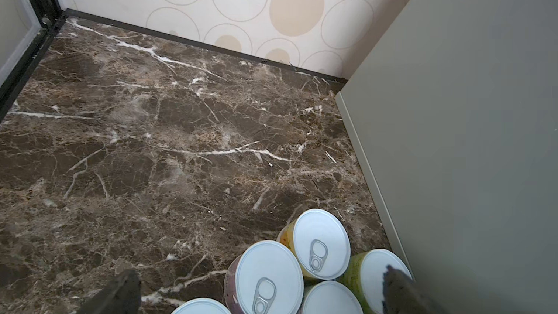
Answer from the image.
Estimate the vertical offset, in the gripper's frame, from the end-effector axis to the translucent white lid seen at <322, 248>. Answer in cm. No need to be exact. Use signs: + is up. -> -15
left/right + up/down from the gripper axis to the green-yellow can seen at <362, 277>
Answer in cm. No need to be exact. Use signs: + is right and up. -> +12, -17
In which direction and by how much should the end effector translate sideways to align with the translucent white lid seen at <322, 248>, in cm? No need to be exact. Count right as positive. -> +7
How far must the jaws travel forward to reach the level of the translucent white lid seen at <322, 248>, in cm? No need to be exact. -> 15
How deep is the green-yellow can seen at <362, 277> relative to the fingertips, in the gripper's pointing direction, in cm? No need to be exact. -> 13
